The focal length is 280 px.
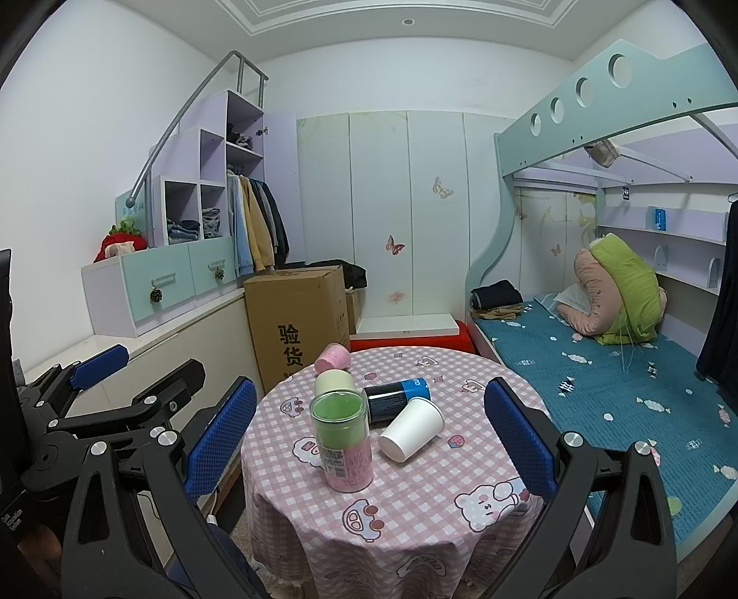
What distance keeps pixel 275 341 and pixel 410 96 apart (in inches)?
69.73

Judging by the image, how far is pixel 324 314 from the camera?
4.113ft

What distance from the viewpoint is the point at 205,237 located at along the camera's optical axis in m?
1.193

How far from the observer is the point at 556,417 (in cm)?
71.8

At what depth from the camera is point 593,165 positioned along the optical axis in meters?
1.472

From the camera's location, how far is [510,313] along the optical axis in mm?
1585

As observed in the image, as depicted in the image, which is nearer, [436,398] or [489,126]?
[436,398]

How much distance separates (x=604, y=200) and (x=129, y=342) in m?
2.831

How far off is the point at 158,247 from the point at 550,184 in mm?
2295

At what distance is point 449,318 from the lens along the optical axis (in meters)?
1.817

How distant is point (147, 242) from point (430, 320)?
1634 mm

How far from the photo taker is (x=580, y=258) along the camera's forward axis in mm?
1350

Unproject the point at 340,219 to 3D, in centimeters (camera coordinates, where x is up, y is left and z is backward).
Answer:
(53.5, 18.1, -182.8)

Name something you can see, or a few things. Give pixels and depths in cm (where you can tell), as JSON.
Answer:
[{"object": "cream cup", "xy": [335, 382]}, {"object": "white paper cup", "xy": [412, 428], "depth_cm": 36.1}, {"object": "dark blue cup", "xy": [399, 398], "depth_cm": 43.7}, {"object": "tall cardboard box", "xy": [300, 313], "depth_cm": 126.1}, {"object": "teal mattress", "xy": [623, 391]}, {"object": "pink checked cloth", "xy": [415, 521], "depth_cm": 25.4}]

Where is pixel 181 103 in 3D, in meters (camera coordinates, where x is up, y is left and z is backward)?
(1.224, 1.163, -1.159)

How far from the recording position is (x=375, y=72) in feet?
5.032

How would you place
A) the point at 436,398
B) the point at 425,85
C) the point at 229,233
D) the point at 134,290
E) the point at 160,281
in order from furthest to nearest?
the point at 425,85
the point at 229,233
the point at 160,281
the point at 134,290
the point at 436,398

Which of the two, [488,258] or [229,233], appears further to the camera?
[488,258]
